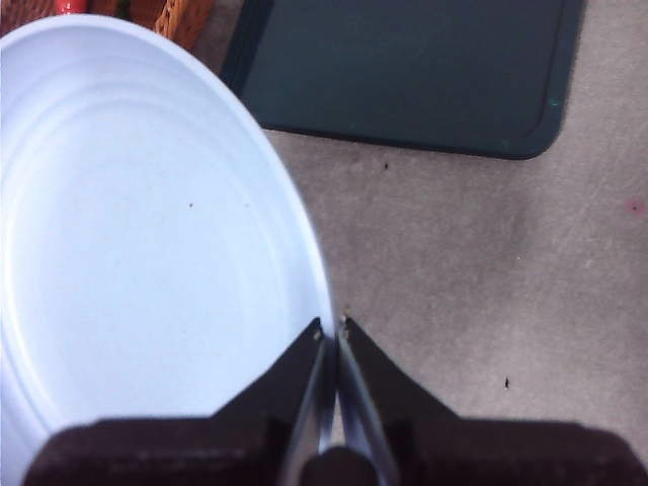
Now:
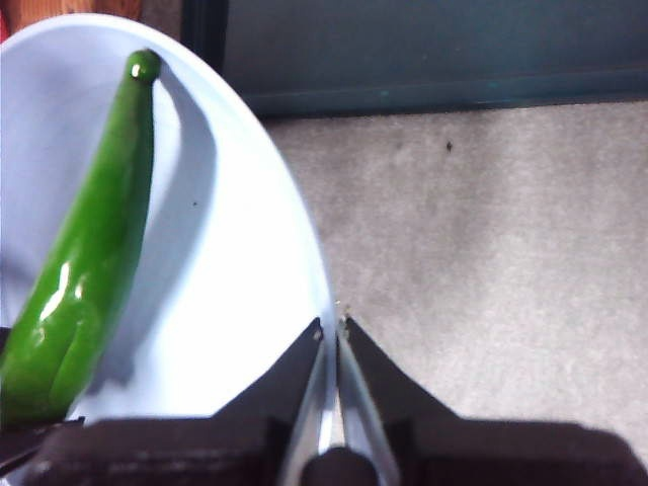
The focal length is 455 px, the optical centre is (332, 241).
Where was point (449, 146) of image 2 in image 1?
[386, 165]
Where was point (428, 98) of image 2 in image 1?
[379, 134]
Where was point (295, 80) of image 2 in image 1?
[296, 108]
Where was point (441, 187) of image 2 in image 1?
[377, 189]
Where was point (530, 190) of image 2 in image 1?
[428, 197]
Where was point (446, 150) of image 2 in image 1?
[384, 167]
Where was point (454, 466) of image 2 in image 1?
on the gripper
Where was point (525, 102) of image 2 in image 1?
[434, 147]
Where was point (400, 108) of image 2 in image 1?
[361, 137]
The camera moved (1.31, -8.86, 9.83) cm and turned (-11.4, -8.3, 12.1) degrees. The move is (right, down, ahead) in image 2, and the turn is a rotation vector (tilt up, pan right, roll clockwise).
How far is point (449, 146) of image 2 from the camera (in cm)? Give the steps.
Same point in image 1: (386, 165)
Lens distortion: small
With the camera's turn undone = (386, 165) rotated by (11.4, 8.3, -12.1) degrees = (431, 46)
Disparity in y = 46 - 146 = -100 px
Pixels from centre = 46 - 241 = -195 px
Depth = (focal length * move down - pixels from centre * move ahead) / disparity = (455 * (-8.86) - (-195) * 9.83) / (-100) = (-4031.3 - (-1916.85)) / (-100) = -2114.45 / (-100) = 21.1 cm
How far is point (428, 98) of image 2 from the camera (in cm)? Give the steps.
Same point in image 1: (379, 134)
Lens distortion: small
With the camera's turn undone = (379, 134) rotated by (11.4, 8.3, -12.1) degrees = (417, 13)
Disparity in y = 13 - 98 = -85 px
Pixels from centre = 13 - 241 = -228 px
Depth = (focal length * move down - pixels from centre * move ahead) / disparity = (455 * (-8.86) - (-228) * 9.83) / (-85) = (-4031.3 - (-2241.24)) / (-85) = -1790.06 / (-85) = 21.1 cm
